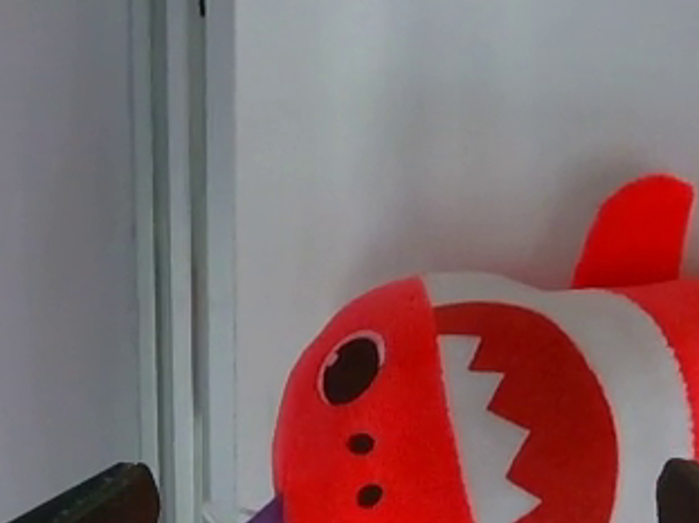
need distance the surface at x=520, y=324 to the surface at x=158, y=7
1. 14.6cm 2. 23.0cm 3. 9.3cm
2. 23.0cm
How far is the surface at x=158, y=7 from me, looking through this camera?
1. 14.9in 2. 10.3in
1. 14.9in
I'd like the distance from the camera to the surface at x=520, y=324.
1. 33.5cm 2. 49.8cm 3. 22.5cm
3. 22.5cm
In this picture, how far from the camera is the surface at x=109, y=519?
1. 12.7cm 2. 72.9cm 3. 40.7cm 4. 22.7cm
1. 12.7cm
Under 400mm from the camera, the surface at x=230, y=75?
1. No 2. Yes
2. Yes
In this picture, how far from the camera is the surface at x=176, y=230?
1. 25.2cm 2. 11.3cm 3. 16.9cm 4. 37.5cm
4. 37.5cm
